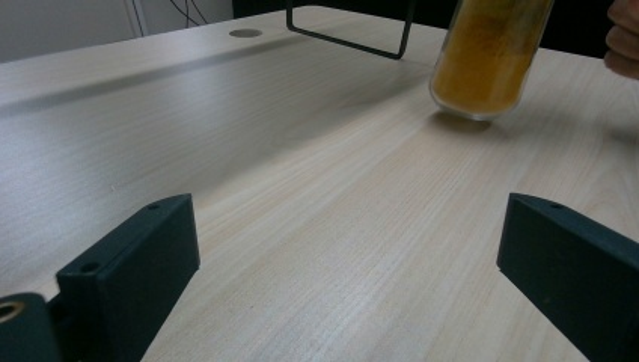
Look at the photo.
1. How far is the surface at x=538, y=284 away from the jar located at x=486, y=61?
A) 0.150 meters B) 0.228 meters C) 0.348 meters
B
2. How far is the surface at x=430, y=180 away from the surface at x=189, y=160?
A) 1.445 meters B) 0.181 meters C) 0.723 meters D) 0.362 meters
B
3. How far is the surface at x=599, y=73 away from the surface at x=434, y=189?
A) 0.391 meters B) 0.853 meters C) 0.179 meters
A
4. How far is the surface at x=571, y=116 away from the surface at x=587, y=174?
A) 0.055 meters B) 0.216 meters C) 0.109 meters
C
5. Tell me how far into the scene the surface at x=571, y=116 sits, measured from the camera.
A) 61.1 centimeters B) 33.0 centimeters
B
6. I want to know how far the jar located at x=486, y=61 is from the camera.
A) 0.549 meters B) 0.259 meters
B
